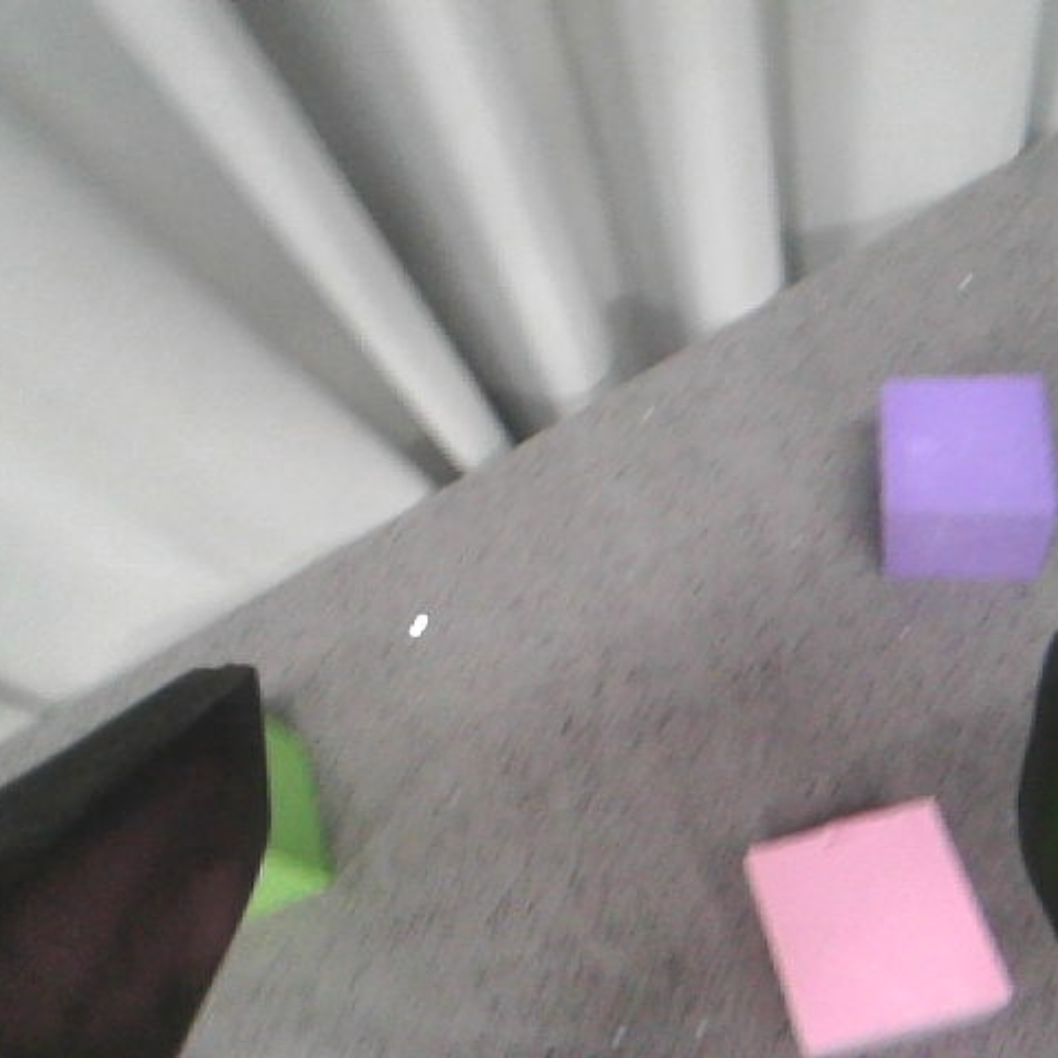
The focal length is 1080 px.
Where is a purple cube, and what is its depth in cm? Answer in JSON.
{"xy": [968, 441], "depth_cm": 40.2}
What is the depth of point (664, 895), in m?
0.395
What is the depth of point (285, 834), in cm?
39.4
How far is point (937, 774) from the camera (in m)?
0.400
